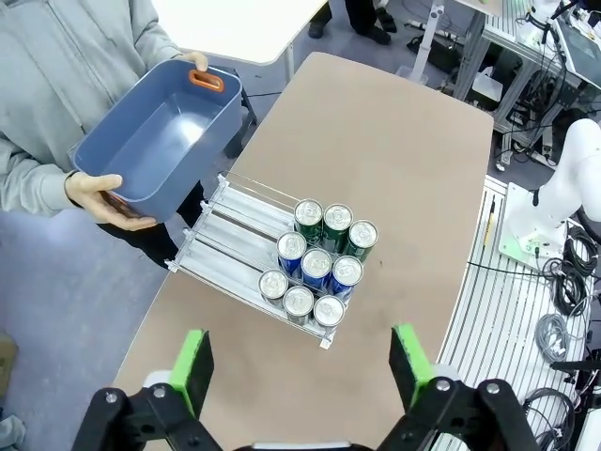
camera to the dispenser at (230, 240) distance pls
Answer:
72.2 centimeters
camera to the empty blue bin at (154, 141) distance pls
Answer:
57.9 centimeters
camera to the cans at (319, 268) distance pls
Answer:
55.6 centimeters
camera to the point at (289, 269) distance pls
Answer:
60.9 centimeters
